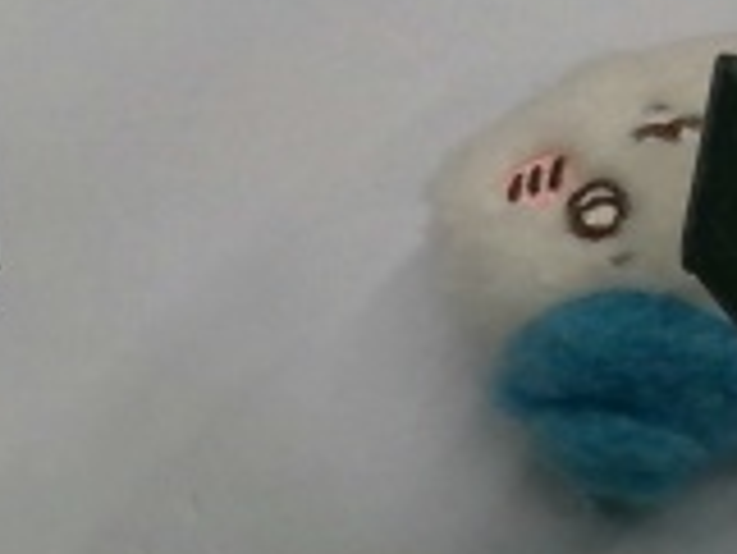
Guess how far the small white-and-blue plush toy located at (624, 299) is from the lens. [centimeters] 12.1 cm.
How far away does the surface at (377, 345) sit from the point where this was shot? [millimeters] 156 mm.
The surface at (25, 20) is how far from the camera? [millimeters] 230 mm.
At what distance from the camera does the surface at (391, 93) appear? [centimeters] 18.4 cm.
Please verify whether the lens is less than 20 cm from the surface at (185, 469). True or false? True.
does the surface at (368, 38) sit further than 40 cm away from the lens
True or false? False.
